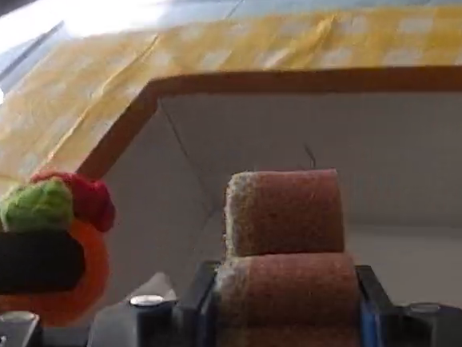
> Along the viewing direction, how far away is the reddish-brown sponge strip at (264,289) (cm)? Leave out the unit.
11.5
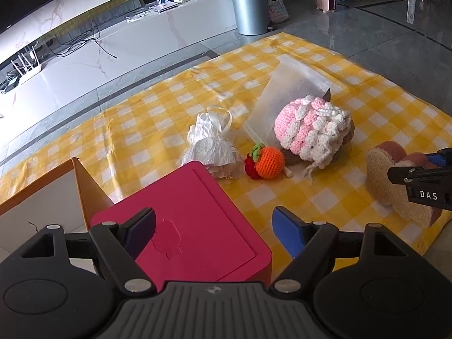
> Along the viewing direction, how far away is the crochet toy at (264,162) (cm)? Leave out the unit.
32.0
